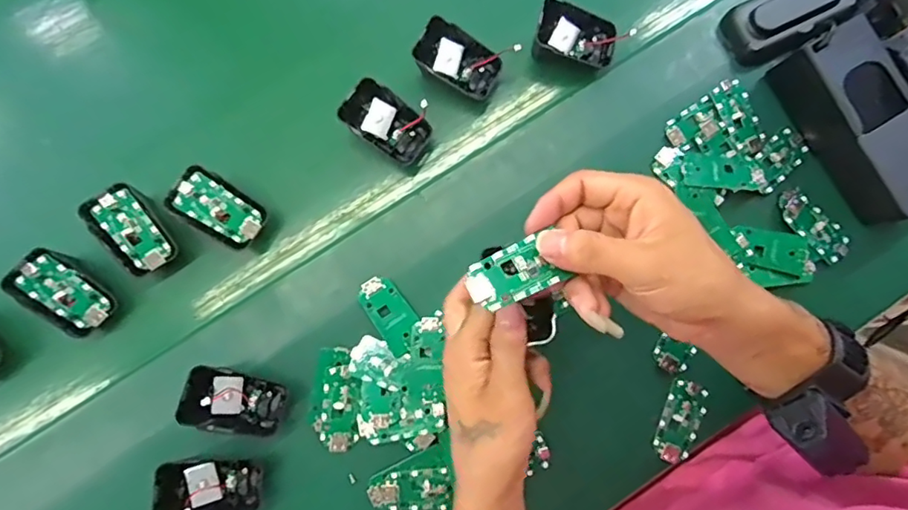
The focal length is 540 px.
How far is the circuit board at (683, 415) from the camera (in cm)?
42.8
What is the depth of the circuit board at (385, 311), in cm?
41.9
